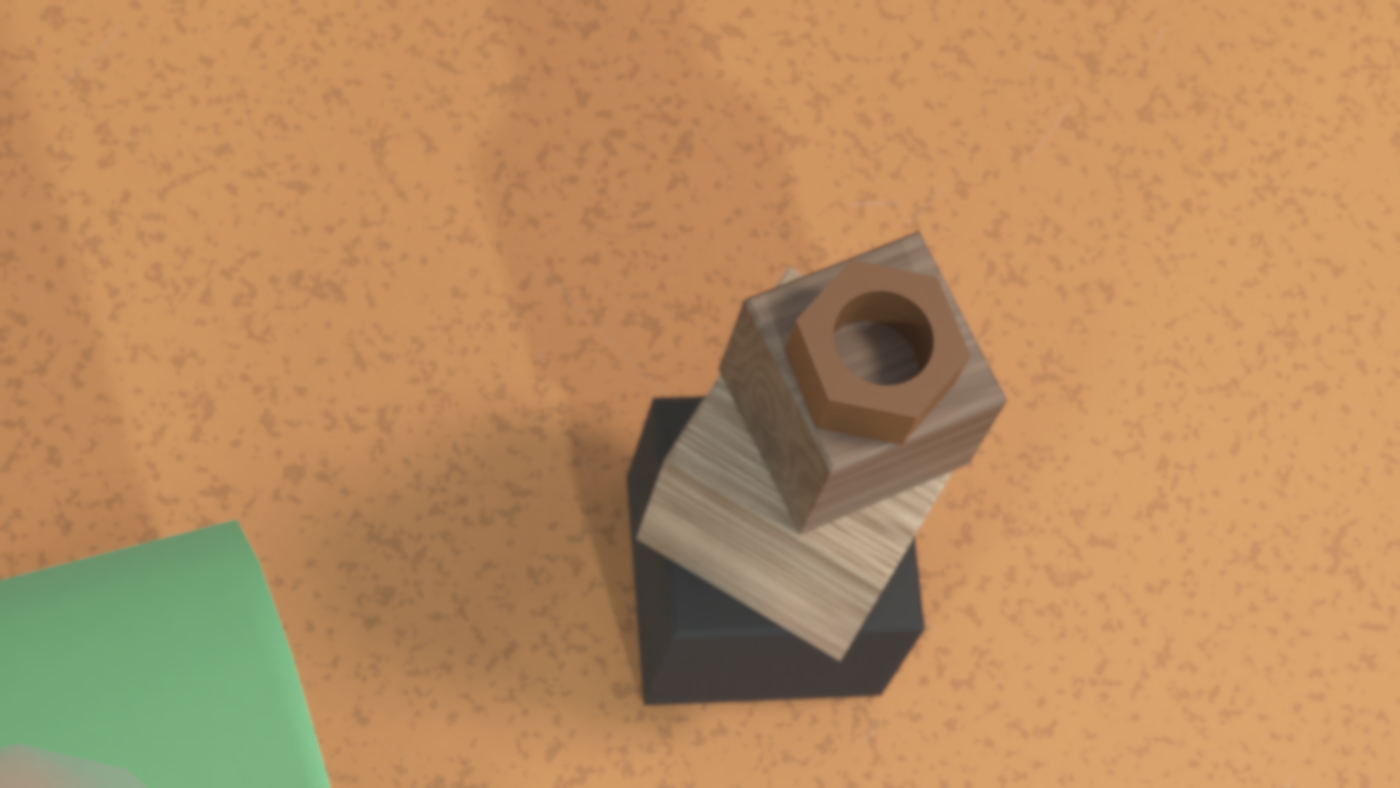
- more distant of point <876, 573> / point <1039, 724>: Point <1039, 724>
- est. distance the nut located at <894, 309> to point <871, 405>: 2.2 centimetres
- less depth (point <1247, 381> vs the nut located at <894, 309>): The nut located at <894, 309>
- distance between point <1039, 724> and point <311, 695>: 14.7 centimetres
- true distance point <734, 435> to point <1247, 381>: 16.4 centimetres
- point <734, 435> camera depth: 60.4 centimetres
- estimated depth of point <871, 405>: 55.7 centimetres
